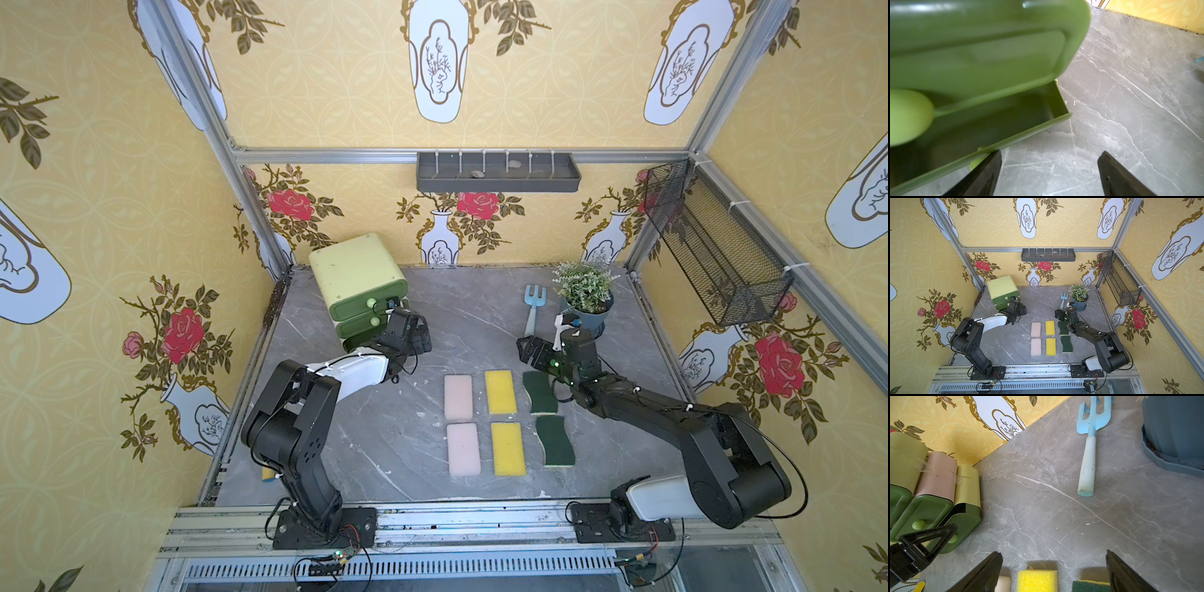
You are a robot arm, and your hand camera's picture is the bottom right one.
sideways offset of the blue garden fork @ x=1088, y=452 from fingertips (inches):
2.6 to the right
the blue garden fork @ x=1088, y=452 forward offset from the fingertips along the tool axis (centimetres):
14.5
